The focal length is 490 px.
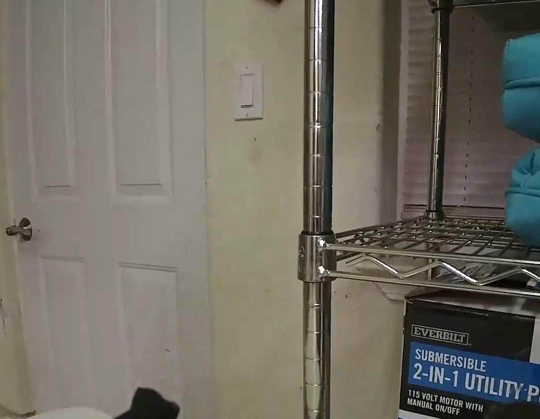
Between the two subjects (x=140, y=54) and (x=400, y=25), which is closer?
(x=400, y=25)

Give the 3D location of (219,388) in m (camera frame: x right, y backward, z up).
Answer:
(-0.128, -1.142, -0.422)

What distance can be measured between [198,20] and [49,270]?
868 mm

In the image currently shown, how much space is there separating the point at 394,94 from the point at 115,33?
0.760 meters

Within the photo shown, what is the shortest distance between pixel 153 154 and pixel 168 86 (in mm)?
166

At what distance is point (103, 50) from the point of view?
132.7 centimetres

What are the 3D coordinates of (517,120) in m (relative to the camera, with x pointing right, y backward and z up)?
(0.204, -0.393, 0.079)

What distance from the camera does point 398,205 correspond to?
945 millimetres

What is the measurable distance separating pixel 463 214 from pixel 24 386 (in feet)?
5.054

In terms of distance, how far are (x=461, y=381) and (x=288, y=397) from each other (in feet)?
2.323

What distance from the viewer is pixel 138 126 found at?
1.268 m

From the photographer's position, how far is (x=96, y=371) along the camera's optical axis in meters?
1.435

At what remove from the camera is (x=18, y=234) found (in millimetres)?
1557

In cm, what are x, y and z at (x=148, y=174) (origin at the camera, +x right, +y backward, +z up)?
(-30.5, -126.2, 9.3)

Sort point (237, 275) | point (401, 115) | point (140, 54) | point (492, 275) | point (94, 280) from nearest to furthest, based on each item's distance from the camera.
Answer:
1. point (492, 275)
2. point (401, 115)
3. point (237, 275)
4. point (140, 54)
5. point (94, 280)

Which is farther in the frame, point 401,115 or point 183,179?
point 183,179

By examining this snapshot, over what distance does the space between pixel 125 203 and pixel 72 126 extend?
289mm

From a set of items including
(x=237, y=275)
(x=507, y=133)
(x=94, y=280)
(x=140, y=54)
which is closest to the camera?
(x=507, y=133)

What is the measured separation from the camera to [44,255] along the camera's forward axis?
4.973 feet

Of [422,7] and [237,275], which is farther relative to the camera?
[237,275]

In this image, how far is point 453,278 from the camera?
36.0 cm

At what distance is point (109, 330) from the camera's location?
139.3 centimetres

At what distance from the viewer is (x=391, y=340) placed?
35.85 inches
